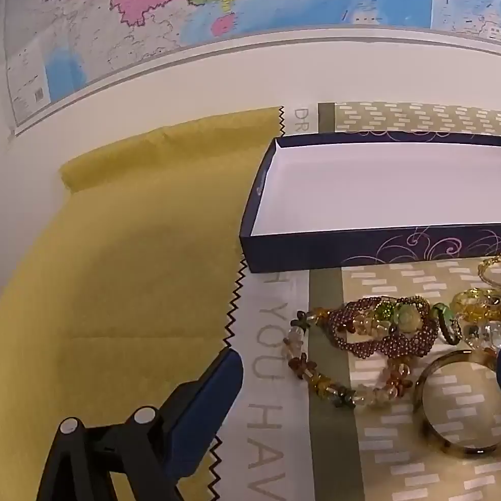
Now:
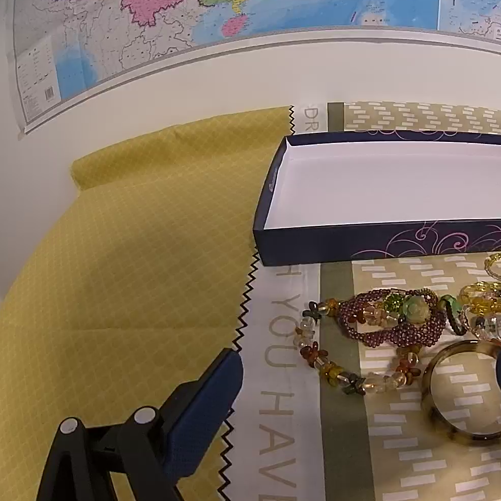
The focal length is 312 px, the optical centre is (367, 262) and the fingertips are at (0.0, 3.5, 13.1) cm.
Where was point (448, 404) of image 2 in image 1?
[440, 416]
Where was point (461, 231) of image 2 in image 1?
[454, 236]
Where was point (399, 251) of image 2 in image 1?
[390, 257]
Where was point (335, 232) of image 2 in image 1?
[323, 238]
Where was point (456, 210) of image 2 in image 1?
[449, 215]
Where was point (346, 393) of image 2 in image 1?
[336, 406]
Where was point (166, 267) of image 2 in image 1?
[153, 274]
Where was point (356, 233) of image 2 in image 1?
[345, 239]
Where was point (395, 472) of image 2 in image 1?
[387, 487]
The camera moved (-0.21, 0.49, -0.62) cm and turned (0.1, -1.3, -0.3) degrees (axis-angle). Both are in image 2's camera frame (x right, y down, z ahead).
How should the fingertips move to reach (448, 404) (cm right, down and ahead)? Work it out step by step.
Match in image 1: (440, 416)
Lens distortion: too large to triangulate
Depth ≈ 14.8 cm
Right of the camera ≈ 4.2 cm
Down from the camera ≈ 7.4 cm
Offset = (right, down, depth) - fingertips = (4.2, 7.4, 14.8) - (0.0, 3.5, 13.1) = (4.2, 3.9, 1.7) cm
Would the fingertips close on that exact spot? no
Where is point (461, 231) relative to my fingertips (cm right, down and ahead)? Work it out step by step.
Match in image 1: (454, 236)
Lens distortion: small
With the camera's turn undone = (454, 236) rotated by (-0.1, 1.3, 0.3) degrees = (462, 237)
Parallax in y = 237 - 231 = 6 px, too small to triangulate
Depth ≈ 21.3 cm
Right of the camera ≈ 6.6 cm
Down from the camera ≈ -2.2 cm
Offset = (right, down, depth) - fingertips = (6.6, -2.2, 21.3) - (0.0, 3.5, 13.1) = (6.6, -5.7, 8.2) cm
Would the fingertips close on that exact spot? no
